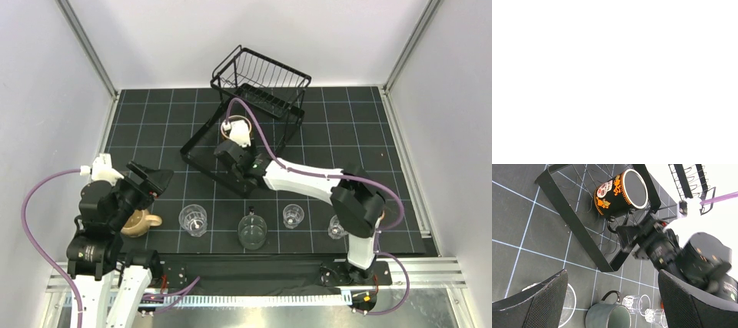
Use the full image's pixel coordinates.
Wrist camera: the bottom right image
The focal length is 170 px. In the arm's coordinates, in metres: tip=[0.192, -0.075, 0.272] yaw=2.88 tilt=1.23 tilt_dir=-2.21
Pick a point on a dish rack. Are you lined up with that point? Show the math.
Dish rack: pixel (566, 215)
Where the gripper would land if lowered straight down: (515, 279)
Offset right in the picture ≈ 0.076 m
Offset up in the picture ≈ 0.142 m
Picture right, in the arm's axes = (cos(yaw), sin(yaw)) = (cos(2.88), sin(2.88)) = (-0.966, 0.259)
Picture up, in the arm's axes = (-sin(yaw), cos(yaw)) = (-0.259, -0.966)
Move = offset right * picture right + offset up * picture up = 0.076 * (-0.966, 0.259) + 0.142 * (-0.259, -0.966) = (-0.110, -0.117) m
Goal = tip + move = (0.192, -0.075) + (-0.110, -0.117) = (0.082, -0.192) m
Length of the move = sqrt((-0.110)^2 + (-0.117)^2) = 0.161 m
Lined up (within 0.02 m)? 0.161 >= 0.02, so no
